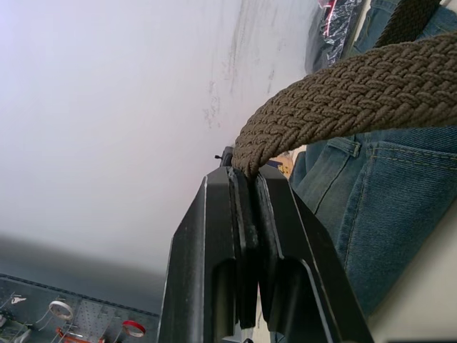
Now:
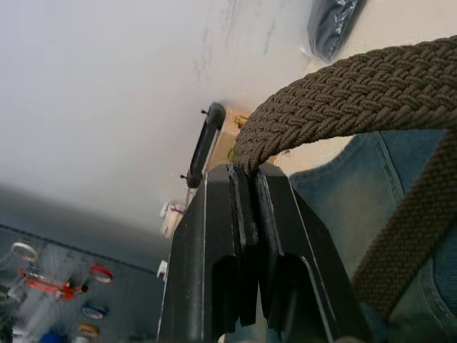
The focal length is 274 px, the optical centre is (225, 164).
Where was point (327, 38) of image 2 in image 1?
hidden
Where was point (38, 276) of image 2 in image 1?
[75, 335]
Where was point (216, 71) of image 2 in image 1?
[225, 118]
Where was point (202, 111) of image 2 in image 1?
[216, 156]
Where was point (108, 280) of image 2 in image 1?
[141, 334]
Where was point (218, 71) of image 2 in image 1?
[227, 118]
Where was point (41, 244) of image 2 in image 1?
[76, 301]
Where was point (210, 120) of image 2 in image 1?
[224, 163]
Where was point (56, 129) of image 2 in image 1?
[85, 188]
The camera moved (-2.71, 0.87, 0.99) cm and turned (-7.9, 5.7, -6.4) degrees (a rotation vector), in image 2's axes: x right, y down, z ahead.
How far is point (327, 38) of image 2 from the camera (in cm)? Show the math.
In image 1: hidden, so can't triangulate
Depth ~ 45.1 cm
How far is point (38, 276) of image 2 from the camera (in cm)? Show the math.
In image 1: (75, 335)
Lens distortion: too large to triangulate
Depth ~ 104.3 cm
